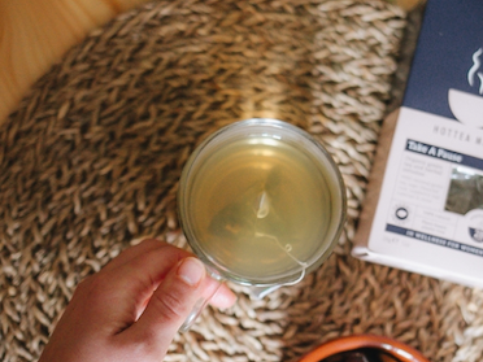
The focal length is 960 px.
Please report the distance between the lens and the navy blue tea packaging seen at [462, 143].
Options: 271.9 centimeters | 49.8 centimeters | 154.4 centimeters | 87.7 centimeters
49.8 centimeters
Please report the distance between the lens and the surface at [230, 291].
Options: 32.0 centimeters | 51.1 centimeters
51.1 centimeters
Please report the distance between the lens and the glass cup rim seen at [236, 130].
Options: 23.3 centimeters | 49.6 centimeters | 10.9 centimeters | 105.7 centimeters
49.6 centimeters
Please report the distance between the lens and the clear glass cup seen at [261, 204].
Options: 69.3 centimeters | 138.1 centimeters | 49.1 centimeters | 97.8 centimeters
49.1 centimeters
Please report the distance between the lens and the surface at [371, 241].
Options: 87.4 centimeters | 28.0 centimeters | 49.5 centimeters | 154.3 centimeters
49.5 centimeters
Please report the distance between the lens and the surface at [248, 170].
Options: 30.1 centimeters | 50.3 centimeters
50.3 centimeters
